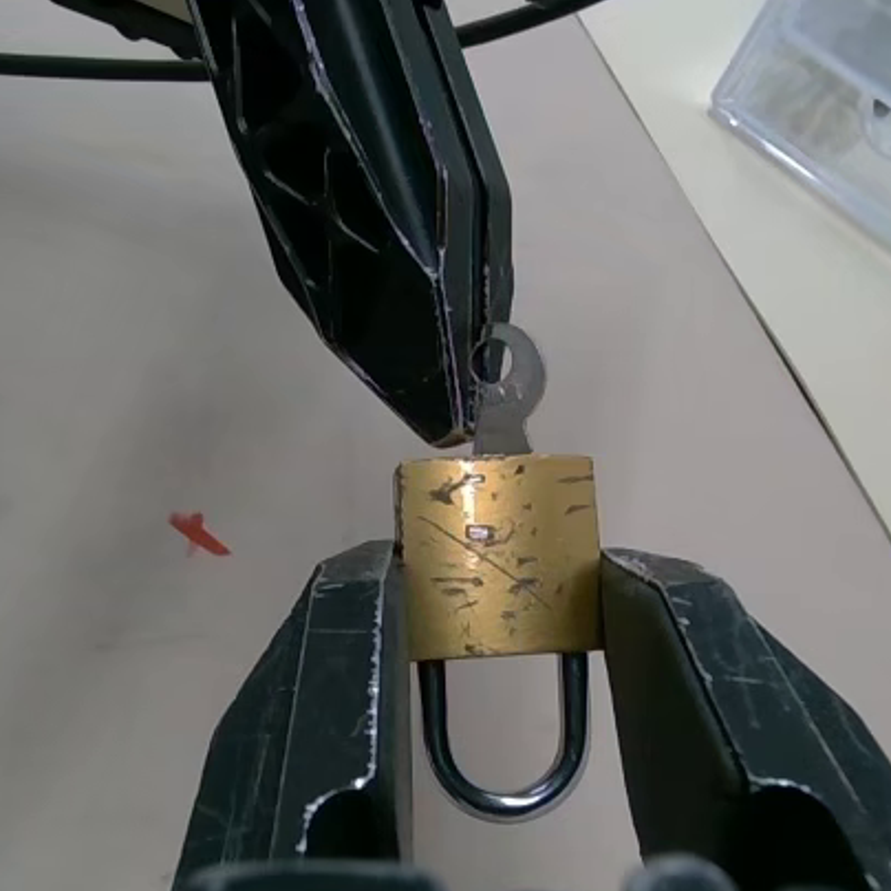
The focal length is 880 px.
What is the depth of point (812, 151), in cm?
38.1
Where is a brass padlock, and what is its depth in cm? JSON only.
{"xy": [499, 532], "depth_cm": 9.7}
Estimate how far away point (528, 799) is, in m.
0.11
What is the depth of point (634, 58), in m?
0.41
